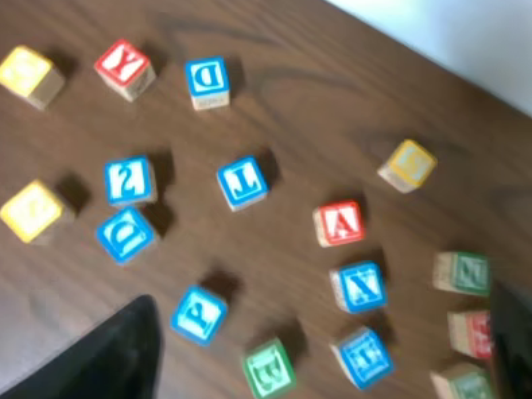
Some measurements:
The Euclidean distance from the gripper fingertips to the cube near (26, 74) is three hundred twenty-nine millimetres.
Relative to my fingers, the yellow block near (31, 210) is on my left.
In the pointing direction, the distance still to close between the jaws and the yellow block near (31, 210) is one hundred eighty-nine millimetres.
